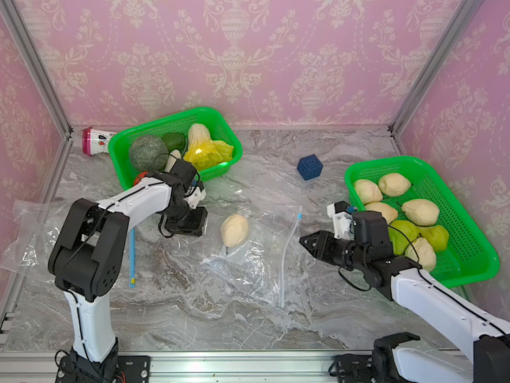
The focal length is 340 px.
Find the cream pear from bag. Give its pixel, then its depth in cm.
(419, 211), 94.3 cm
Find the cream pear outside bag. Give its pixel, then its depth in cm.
(369, 193), 98.5 cm
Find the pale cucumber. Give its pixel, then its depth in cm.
(172, 161), 107.5 cm
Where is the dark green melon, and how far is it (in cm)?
(148, 153), 101.5 cm
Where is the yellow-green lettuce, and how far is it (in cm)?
(204, 155), 102.2 cm
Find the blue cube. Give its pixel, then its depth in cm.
(309, 166), 105.6 cm
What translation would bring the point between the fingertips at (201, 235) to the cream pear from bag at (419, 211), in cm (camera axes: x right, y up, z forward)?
59.5, 6.4, 0.5
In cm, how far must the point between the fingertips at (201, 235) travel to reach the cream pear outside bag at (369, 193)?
49.2
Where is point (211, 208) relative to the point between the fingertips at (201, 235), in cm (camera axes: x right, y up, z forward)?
2.6, 6.2, 8.4
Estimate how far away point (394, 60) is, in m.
1.047
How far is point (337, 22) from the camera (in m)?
0.952
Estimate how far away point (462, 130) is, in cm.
94.7
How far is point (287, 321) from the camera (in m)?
0.825
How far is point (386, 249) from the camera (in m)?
0.680
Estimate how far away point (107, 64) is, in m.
1.059
